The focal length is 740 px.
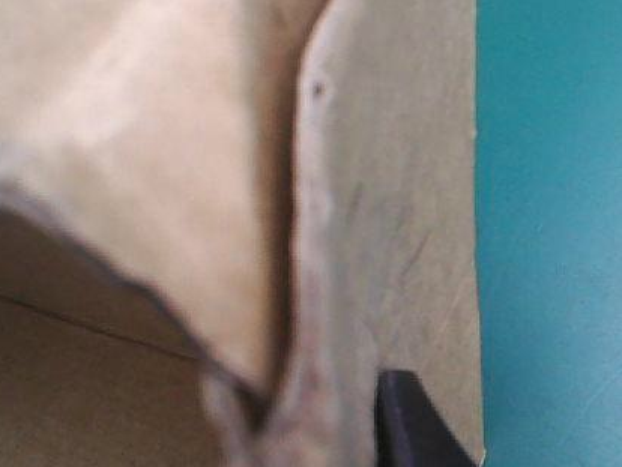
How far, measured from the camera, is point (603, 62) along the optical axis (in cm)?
25.1

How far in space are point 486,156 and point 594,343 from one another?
0.073m

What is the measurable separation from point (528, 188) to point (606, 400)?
0.072m

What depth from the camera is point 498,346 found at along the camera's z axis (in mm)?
229

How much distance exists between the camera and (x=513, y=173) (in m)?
0.248

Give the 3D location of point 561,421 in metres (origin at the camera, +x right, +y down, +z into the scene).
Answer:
(0.073, 0.055, 0.214)

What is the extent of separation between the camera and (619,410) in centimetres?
21.0

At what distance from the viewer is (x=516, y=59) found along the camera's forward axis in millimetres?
263

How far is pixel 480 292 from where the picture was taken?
23.7 centimetres

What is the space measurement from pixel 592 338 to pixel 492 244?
1.71 inches

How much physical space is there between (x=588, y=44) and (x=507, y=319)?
0.103m

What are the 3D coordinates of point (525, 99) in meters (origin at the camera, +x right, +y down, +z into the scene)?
(0.075, -0.047, 0.256)

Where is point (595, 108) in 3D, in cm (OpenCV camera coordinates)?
(9.6, -4.2, 24.6)

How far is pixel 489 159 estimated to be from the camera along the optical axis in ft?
0.830

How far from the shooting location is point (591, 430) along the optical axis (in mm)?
210

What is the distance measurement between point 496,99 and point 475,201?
39mm

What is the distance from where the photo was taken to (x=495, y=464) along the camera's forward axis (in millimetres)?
216
